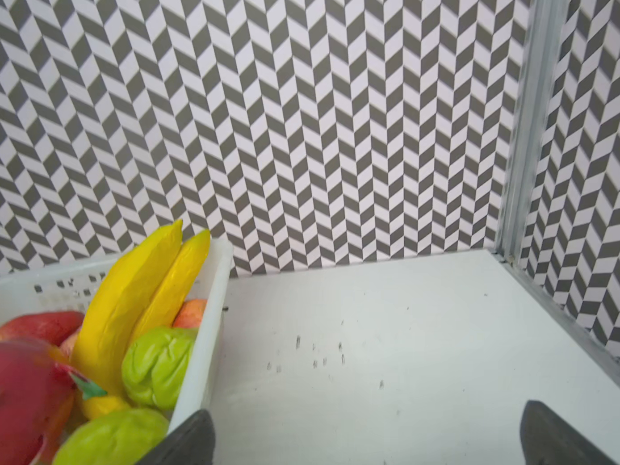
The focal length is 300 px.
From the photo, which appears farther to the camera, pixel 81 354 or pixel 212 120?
pixel 212 120

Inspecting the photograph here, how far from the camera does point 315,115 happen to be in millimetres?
442

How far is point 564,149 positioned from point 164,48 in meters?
0.53

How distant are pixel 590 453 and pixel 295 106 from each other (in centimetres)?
44.5

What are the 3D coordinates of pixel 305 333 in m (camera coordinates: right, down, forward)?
(-0.003, 0.120, 0.371)

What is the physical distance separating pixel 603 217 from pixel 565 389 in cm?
19.2

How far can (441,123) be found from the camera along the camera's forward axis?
1.419ft

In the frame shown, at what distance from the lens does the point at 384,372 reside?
0.29 metres

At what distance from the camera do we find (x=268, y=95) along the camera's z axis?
0.44m

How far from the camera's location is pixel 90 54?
0.43 meters

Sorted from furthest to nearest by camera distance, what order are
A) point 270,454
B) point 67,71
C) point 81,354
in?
point 67,71 > point 81,354 > point 270,454

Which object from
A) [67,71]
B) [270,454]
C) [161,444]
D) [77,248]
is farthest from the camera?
[77,248]

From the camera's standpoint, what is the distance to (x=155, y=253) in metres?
0.32

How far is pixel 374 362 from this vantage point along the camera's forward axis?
308mm

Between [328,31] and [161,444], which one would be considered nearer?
[161,444]

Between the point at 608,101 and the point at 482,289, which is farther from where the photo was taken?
the point at 482,289

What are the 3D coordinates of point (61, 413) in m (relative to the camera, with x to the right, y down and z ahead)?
(-0.172, 0.120, 0.230)

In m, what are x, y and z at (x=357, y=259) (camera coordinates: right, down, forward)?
(0.087, 0.047, 0.514)

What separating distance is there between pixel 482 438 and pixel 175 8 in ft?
1.77

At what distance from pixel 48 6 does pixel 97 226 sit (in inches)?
10.27

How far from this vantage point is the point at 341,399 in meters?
0.28

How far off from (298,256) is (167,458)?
447 millimetres

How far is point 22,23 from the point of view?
1.405ft
